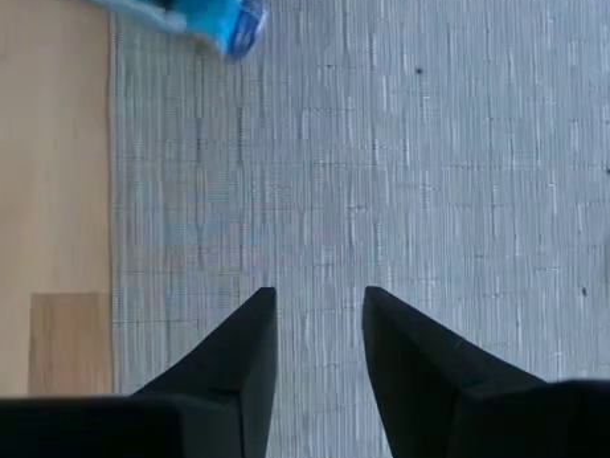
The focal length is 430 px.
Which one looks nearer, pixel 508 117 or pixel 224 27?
pixel 224 27

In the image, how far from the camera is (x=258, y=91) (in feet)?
0.740

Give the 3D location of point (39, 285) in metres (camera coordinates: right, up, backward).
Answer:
(-0.122, -0.026, -0.189)

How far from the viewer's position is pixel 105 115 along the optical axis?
20.0 centimetres

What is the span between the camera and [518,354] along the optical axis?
27.7 centimetres

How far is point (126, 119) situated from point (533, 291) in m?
0.263

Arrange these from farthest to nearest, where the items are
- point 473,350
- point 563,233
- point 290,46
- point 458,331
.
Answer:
1. point 563,233
2. point 458,331
3. point 290,46
4. point 473,350

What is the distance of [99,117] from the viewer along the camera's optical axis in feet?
0.654

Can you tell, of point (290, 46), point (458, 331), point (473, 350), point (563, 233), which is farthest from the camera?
point (563, 233)

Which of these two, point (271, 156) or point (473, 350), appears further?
point (271, 156)

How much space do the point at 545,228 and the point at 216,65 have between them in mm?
229

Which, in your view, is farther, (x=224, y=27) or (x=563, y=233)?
(x=563, y=233)

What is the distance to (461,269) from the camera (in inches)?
10.41

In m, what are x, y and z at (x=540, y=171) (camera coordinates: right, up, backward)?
(0.152, 0.037, -0.287)

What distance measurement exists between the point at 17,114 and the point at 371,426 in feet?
0.789

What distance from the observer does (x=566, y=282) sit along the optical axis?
0.958 ft

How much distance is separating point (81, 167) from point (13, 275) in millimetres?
58

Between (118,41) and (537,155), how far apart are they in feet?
0.850

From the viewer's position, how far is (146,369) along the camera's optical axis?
203 millimetres

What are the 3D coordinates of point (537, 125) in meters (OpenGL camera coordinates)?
(0.151, 0.068, -0.287)

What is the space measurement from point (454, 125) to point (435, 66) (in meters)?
0.037

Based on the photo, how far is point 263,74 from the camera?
227 mm

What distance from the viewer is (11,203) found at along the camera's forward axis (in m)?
0.186
